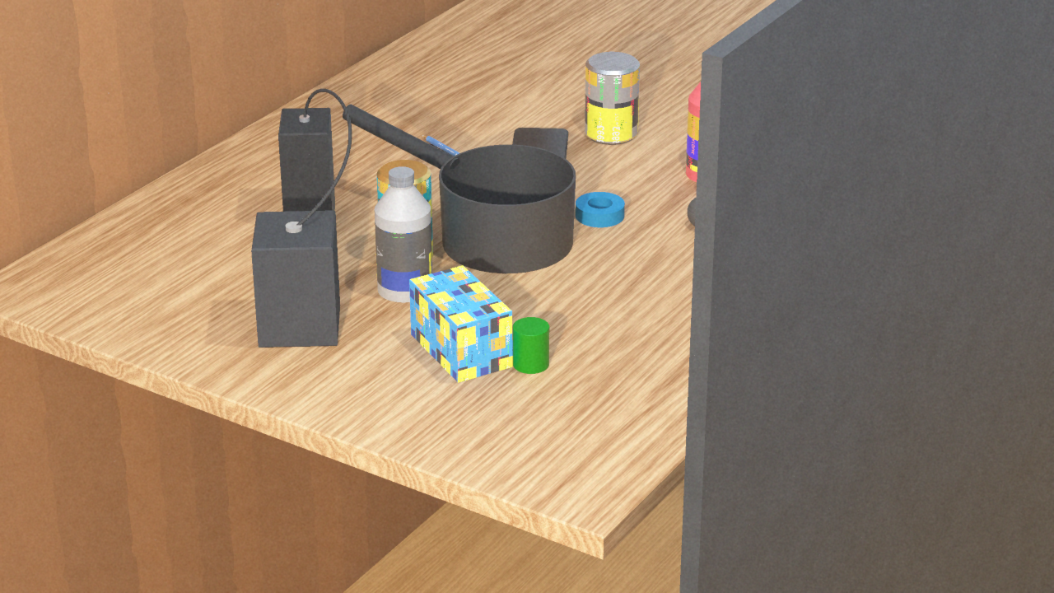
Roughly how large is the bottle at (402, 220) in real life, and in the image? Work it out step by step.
Actual size: about 16.6 cm
Edge pixels: (401, 166), (405, 301)
Apparent size = sqrt((405 - 401)^2 + (301 - 166)^2) = 135 px
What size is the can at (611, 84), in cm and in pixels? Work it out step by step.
Actual size: about 12.5 cm
Edge pixels: (610, 144), (613, 52)
Apparent size = sqrt((613 - 610)^2 + (144 - 52)^2) = 92 px
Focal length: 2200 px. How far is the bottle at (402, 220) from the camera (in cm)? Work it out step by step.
Distance = focal length * actual size / apparent size = 2200 * 16.6 / 135 = 270.5 cm
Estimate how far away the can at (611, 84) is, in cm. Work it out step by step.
Distance = focal length * actual size / apparent size = 2200 * 12.5 / 92 = 298.9 cm
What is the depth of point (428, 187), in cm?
267.0
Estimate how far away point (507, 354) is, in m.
2.497
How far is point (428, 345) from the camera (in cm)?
253.1
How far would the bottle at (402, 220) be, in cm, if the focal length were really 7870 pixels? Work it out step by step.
Distance = focal length * actual size / apparent size = 7870 * 16.6 / 135 = 967.7 cm
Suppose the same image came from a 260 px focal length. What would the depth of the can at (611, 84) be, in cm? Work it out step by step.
Distance = focal length * actual size / apparent size = 260 * 12.5 / 92 = 35.3 cm
